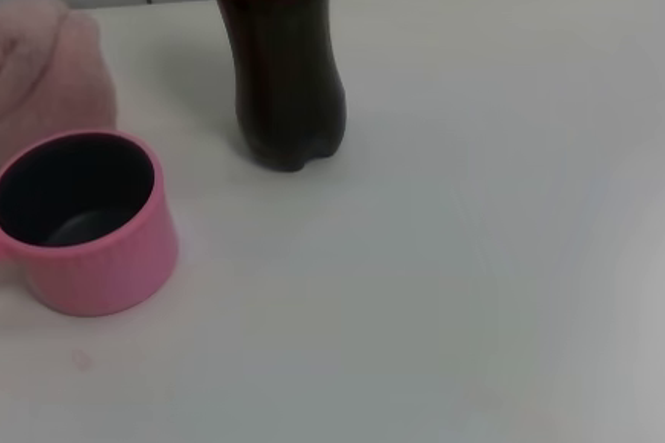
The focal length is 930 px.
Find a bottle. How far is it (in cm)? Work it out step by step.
Location: (291, 109)
Opposite edges: (237, 80), (335, 64)
Apparent size = √((335 - 237)² + (80 - 64)²) = 99 px
Actual size ≈ 5.6 cm
Distance = focal length · actual size / apparent size = 930 · 5.6 / 99 = 52.6 cm
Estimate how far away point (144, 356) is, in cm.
47.4
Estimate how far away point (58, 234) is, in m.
0.523
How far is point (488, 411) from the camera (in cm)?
44.3
